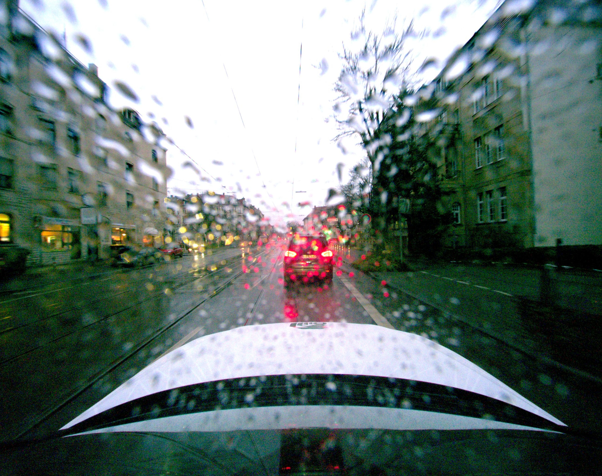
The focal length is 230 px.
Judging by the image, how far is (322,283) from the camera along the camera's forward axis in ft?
25.1

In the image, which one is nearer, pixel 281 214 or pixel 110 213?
pixel 110 213

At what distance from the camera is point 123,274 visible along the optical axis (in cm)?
1624

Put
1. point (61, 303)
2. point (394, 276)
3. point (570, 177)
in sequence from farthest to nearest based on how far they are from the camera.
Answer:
point (570, 177) > point (394, 276) > point (61, 303)

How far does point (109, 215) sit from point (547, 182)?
3541 cm

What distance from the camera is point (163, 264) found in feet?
73.3

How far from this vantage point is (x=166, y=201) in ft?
110

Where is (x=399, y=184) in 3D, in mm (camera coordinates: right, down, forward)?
(6996, -3819, 16642)

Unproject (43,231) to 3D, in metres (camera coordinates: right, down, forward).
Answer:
(-18.88, -0.37, 16.24)

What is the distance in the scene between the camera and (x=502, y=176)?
14.7 m

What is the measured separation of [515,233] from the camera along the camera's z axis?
13.8 metres

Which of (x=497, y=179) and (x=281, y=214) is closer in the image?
(x=497, y=179)

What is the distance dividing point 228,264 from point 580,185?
22408mm

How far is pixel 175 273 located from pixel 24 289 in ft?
18.6

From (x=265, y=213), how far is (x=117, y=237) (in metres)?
22.4

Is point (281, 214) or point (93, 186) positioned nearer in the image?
point (93, 186)

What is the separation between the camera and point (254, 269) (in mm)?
42555

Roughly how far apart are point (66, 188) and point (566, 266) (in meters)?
31.3

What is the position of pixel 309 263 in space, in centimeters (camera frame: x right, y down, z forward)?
(15, 91, 765)

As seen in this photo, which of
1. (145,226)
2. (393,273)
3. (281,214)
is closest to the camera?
(393,273)

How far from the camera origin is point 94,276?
1300 centimetres

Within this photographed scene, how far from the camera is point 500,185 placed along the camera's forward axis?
14853mm

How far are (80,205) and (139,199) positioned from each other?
946 cm
